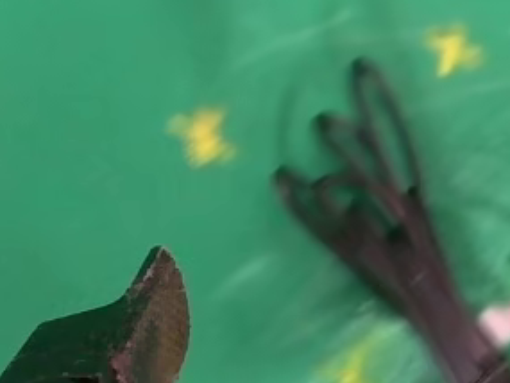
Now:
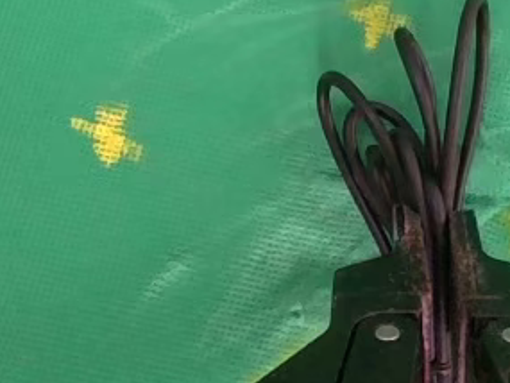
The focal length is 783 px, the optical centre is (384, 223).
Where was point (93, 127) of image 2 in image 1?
[188, 131]
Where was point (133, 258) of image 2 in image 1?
[224, 251]
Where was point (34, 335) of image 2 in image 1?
hidden
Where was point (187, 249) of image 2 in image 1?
[272, 247]
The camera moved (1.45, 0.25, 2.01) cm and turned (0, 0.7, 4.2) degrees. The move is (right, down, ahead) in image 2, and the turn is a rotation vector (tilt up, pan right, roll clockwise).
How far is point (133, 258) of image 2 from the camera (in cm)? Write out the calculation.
In image 1: (224, 251)
Lens distortion: small
Corrected for the turn = (224, 251) rotated by (0, -0.7, -4.2) degrees = (217, 263)
Disparity in x = 217 - 133 = 84 px
Pixels from centre = 217 - 384 = -167 px
Depth = (focal length × move right - pixels from centre × move ahead) / disparity = (783 × 1.45 - (-167) × 2.01) / 84 = (1135.35 - (-335.67)) / 84 = 1471.02 / 84 = 17.5 cm
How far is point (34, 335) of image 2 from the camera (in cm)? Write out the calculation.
In image 1: hidden, so can't triangulate
Depth ≈ 17.2 cm
